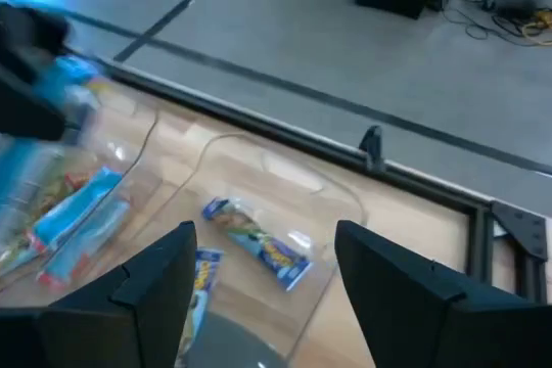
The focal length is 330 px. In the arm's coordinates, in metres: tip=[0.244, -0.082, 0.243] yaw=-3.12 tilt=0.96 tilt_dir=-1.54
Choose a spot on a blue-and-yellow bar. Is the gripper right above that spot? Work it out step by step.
Blue-and-yellow bar: pixel (260, 245)
Going straight down, the gripper lands at: (257, 355)
Gap right in the picture ≈ 0.004 m
Gap up in the picture ≈ 0.108 m
Picture right, in the arm's axes = (cos(yaw), sin(yaw)) = (cos(-3.12), sin(-3.12)) = (-1.000, -0.022)
Picture up, in the arm's axes = (-sin(yaw), cos(yaw)) = (0.022, -1.000)
Move = gap right * picture right + gap up * picture up = 0.004 * (-1.000, -0.022) + 0.108 * (0.022, -1.000) = (-0.002, -0.108) m
New position = tip + move = (0.244, -0.082) + (-0.002, -0.108) = (0.242, -0.190) m
Distance to move = sqrt((-0.002)^2 + (-0.108)^2) = 0.108 m
Lined up (within 0.02 m)? 0.108 >= 0.02, so no
